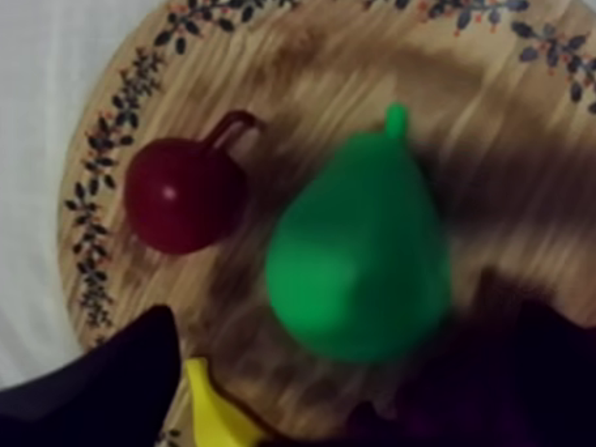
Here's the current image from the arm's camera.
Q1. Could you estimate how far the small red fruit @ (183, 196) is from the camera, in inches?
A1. approximately 7.6 inches

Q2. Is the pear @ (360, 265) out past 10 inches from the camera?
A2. no

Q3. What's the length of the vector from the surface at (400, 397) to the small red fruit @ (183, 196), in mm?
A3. approximately 121 millimetres

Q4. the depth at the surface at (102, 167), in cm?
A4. approximately 24.6 centimetres

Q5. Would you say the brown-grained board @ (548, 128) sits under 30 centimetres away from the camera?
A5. yes

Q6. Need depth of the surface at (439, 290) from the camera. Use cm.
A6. approximately 17.7 centimetres

